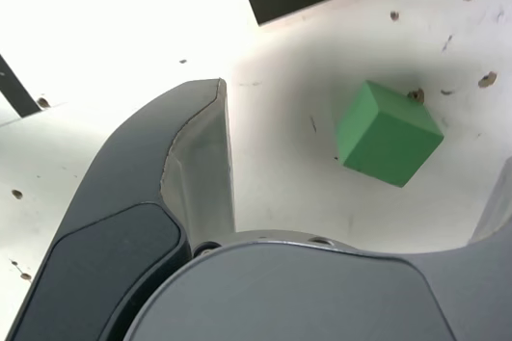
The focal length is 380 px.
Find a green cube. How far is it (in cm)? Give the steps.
Position in the image: (388, 132)
Endpoints: (344, 116), (429, 156)
Size in pixels = √((429 − 344)² + (156 − 116)²) = 94 px
Real size ≈ 5.3 cm
Distance = focal length × real size ÷ size in pixels = 380 × 5.3 ÷ 94 = 21.4 cm
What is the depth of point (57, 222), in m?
0.335
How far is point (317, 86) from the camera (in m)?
0.237
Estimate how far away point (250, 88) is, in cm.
24.3
